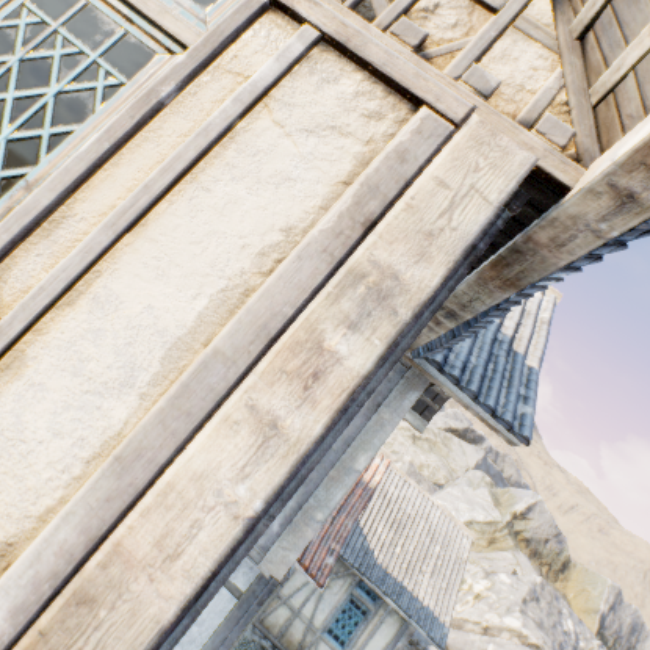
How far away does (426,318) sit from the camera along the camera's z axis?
2234 mm

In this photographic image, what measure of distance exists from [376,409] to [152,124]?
4.94m

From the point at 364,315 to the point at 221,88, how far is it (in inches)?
46.6

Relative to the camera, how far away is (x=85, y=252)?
6.24 ft

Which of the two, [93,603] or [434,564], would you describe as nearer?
[93,603]

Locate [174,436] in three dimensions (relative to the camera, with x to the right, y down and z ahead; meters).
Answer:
(-0.54, 0.39, 1.81)

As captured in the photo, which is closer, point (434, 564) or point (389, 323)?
point (389, 323)

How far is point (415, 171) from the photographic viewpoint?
204cm

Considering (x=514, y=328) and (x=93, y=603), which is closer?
(x=93, y=603)

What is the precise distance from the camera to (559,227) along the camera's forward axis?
2.30 m

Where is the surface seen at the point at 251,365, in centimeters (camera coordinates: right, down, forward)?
(-28, 14, 187)

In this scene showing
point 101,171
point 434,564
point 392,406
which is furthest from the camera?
point 434,564

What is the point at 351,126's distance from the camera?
2.10m

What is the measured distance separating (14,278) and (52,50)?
107cm

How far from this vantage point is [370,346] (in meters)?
1.94

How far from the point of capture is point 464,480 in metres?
41.4

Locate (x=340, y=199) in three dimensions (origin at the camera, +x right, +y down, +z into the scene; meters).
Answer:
(0.06, -0.51, 2.00)

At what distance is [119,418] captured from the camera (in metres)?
1.85

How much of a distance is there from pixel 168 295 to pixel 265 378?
1.64 feet

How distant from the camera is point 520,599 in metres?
27.8

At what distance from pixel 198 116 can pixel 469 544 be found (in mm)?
18285

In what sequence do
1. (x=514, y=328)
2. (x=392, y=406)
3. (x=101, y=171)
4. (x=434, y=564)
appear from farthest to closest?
(x=434, y=564), (x=514, y=328), (x=392, y=406), (x=101, y=171)

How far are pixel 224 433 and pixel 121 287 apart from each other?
0.69 meters
